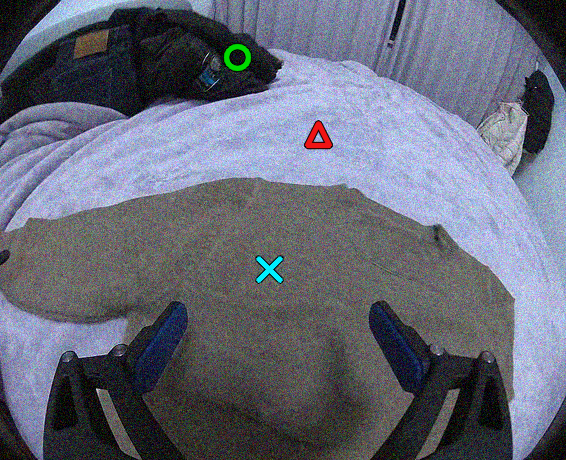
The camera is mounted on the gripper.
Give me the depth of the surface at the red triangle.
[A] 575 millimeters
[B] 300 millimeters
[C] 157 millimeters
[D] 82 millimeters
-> B
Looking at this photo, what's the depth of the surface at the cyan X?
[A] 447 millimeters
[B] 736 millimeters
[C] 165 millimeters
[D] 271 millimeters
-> C
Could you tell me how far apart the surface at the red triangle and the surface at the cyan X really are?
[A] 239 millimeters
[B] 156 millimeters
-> A
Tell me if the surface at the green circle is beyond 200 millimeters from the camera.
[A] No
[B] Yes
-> B
